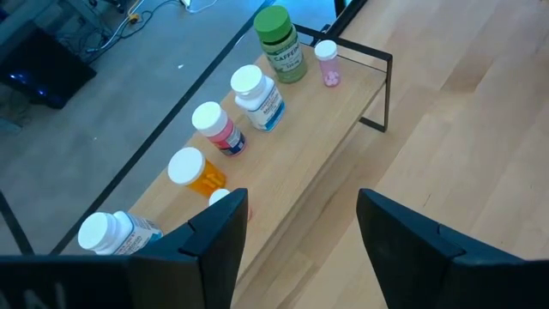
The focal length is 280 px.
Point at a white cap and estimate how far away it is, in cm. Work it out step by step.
Location: (187, 162)
Endpoints: (171, 180), (200, 151)
Span in pixels = √((200 - 171)² + (180 - 151)²) = 41 px
Actual span ≈ 4.5 cm
Depth = focal length × actual span / span in pixels = 280 × 4.5 / 41 = 30.7 cm
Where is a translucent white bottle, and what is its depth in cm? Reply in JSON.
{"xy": [258, 99], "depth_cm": 33.1}
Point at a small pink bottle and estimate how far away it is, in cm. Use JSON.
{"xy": [327, 47], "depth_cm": 33.2}
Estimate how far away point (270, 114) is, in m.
0.362
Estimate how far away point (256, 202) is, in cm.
34.4
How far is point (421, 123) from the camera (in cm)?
47.7
